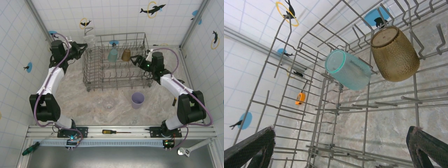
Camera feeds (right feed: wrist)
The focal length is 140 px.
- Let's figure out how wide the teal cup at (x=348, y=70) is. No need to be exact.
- 0.07 m
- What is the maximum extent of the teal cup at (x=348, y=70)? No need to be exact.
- 0.12 m
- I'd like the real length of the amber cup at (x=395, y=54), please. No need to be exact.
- 0.10 m
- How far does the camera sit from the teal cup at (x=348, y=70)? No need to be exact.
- 0.28 m
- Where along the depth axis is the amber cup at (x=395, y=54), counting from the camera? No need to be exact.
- 0.22 m
